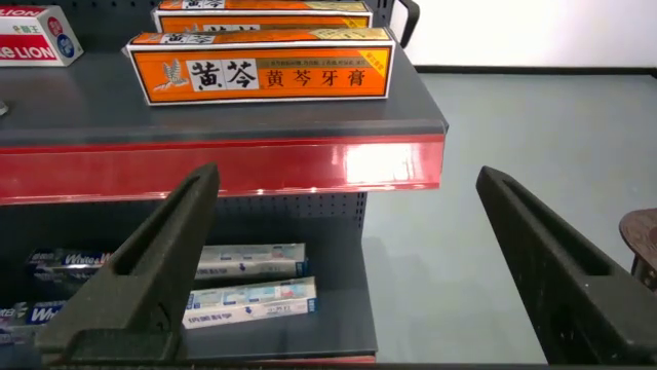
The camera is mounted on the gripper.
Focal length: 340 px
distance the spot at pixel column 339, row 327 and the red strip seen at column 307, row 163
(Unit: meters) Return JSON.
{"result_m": 0.42}

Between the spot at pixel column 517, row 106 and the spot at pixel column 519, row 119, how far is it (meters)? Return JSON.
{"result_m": 0.16}

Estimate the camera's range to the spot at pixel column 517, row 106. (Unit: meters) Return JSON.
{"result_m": 2.19}

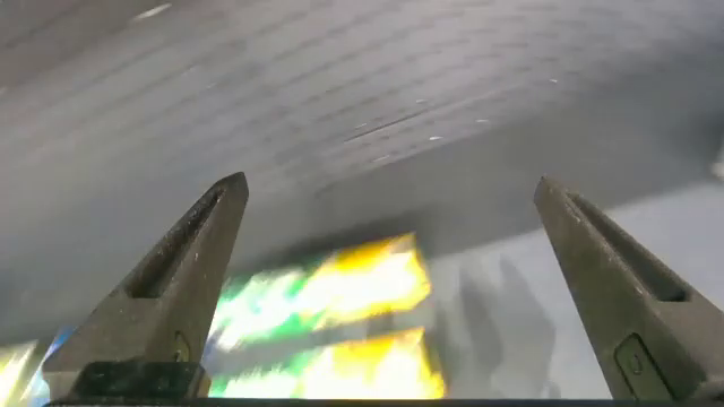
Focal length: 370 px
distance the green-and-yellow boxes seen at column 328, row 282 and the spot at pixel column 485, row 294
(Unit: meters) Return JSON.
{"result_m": 0.13}

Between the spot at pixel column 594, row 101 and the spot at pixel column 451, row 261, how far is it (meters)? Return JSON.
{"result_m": 0.21}

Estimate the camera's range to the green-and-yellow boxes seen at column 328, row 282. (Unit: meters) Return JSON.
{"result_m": 0.32}

